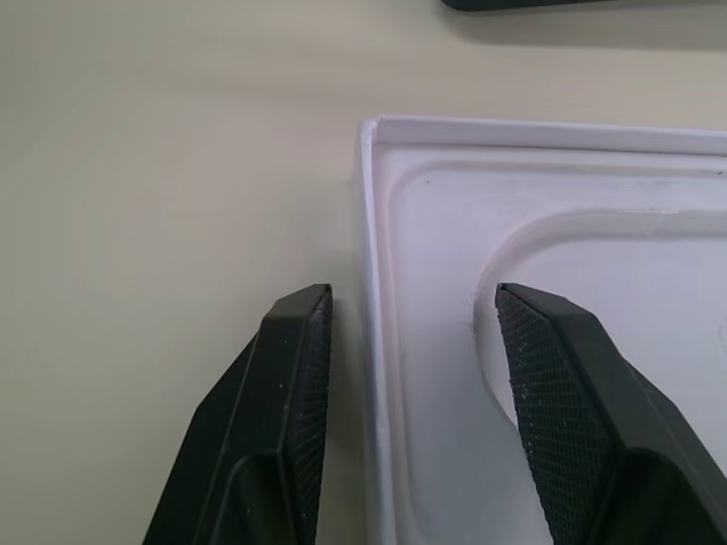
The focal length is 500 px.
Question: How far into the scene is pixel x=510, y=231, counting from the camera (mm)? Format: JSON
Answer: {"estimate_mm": 113}

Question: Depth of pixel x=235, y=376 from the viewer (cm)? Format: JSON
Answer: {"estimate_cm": 6.8}

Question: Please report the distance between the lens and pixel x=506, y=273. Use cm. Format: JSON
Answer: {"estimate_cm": 11.4}

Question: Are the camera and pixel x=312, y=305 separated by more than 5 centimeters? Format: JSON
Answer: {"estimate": true}

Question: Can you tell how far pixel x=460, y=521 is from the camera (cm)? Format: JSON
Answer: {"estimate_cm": 8.8}

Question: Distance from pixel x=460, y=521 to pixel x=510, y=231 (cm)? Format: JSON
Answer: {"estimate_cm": 6.1}

